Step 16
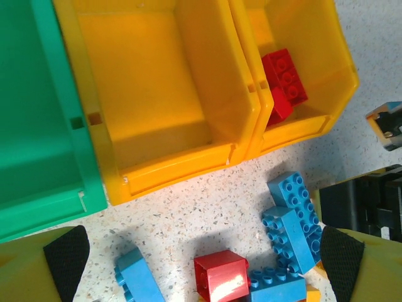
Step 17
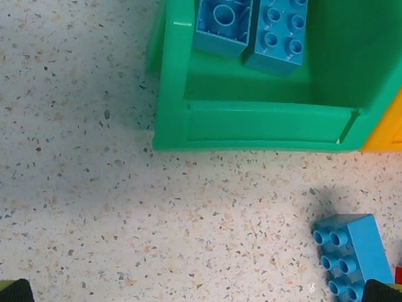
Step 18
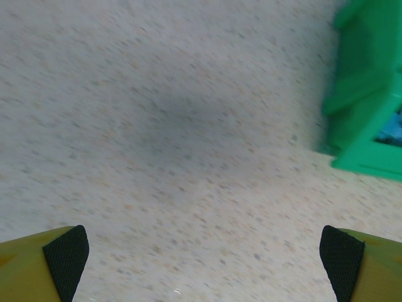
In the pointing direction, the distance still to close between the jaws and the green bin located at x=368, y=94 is 100 mm.
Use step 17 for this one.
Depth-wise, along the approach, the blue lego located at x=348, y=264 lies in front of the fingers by 81 mm.
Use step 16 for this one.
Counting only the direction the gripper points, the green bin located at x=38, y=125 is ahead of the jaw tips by 112 mm.
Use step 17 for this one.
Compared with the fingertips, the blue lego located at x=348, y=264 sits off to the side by 84 mm right.
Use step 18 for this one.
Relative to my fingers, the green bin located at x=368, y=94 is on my right.
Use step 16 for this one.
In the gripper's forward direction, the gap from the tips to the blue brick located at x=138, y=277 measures 51 mm.
